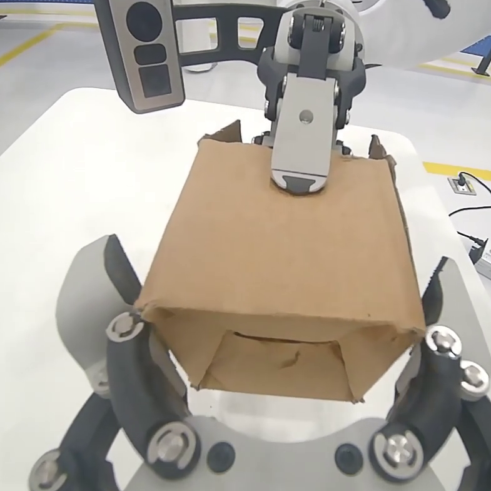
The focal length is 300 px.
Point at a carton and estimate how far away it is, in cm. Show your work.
Location: (286, 250)
Endpoints: (153, 259), (418, 285)
Apparent size = sqrt((418 - 153)^2 + (285 - 259)^2) = 266 px
Real size ≈ 8.0 cm
Distance from the camera = focal length * real size / apparent size = 300 * 8.0 / 266 = 9.0 cm
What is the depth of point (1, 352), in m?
0.22
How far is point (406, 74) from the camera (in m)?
2.51
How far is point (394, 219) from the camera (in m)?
0.10
